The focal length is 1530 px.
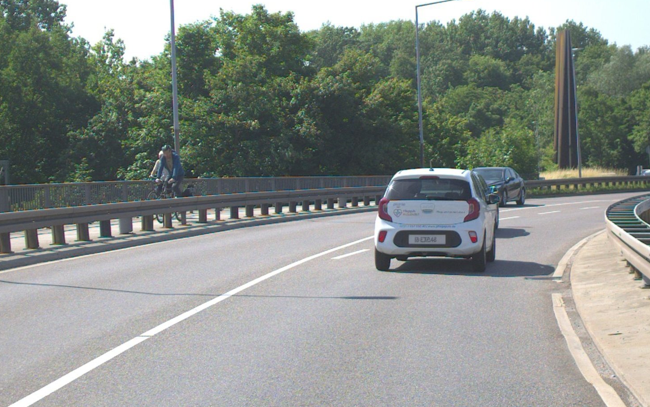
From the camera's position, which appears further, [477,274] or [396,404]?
[477,274]

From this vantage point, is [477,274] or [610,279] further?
[477,274]

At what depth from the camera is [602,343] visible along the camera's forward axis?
1306 cm

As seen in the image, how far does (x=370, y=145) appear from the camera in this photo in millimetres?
66995

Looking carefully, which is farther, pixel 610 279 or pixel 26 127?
pixel 26 127

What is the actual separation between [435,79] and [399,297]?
5034 centimetres

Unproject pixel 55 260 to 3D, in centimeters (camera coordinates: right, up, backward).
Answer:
(-407, -85, -2305)

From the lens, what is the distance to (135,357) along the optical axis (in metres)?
11.8

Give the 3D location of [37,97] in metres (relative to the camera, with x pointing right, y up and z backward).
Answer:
(-14.29, 5.21, -75.74)

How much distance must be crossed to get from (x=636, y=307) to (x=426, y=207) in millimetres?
6354

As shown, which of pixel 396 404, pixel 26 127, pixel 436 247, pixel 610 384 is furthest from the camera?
pixel 26 127

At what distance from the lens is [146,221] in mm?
31223

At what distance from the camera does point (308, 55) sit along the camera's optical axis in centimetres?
7135

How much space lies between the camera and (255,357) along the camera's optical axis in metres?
12.0

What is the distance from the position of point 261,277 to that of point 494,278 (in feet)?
10.2

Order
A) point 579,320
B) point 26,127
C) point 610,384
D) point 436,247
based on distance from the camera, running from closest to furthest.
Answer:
point 610,384 → point 579,320 → point 436,247 → point 26,127

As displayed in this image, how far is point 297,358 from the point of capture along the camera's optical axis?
12.0 m

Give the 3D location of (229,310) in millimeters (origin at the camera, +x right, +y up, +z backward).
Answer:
(-985, -1092, -15765)

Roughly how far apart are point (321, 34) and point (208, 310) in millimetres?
55460

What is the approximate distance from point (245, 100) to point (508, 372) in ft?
189

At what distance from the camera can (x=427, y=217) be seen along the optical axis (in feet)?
70.1

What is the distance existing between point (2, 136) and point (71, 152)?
476 cm

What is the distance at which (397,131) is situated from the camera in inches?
2657
